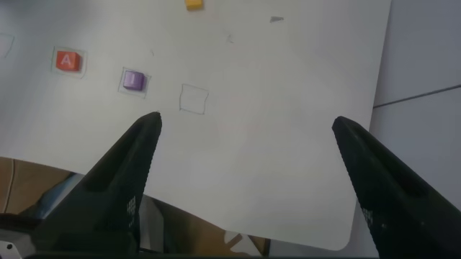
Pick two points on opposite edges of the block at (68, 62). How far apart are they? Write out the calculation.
True size ≈ 3.2 cm
Edge pixels: (68, 52), (68, 70)
Size in the image = 70 − 52 = 18 px
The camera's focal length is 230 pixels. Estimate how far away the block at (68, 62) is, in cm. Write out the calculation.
Depth = focal length × true size / size in the image = 230 × 3.2 / 18 = 40.9 cm
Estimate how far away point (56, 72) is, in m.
0.407
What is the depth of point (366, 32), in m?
0.495
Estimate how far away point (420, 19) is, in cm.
42.9
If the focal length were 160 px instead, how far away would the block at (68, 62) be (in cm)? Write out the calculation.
Depth = focal length × true size / size in the image = 160 × 3.2 / 18 = 28.4 cm
